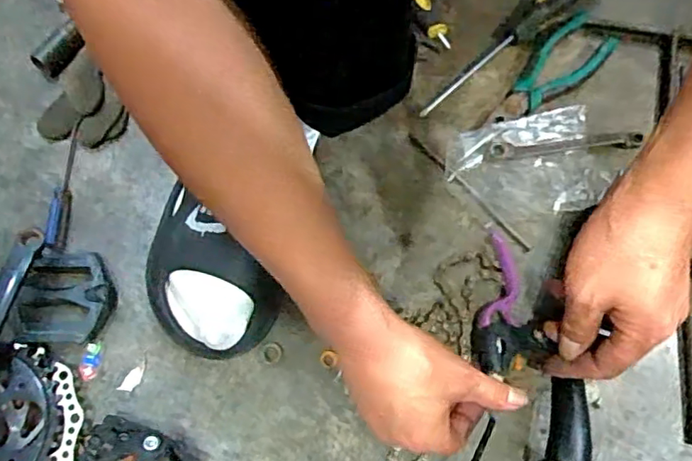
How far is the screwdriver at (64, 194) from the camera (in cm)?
51.3
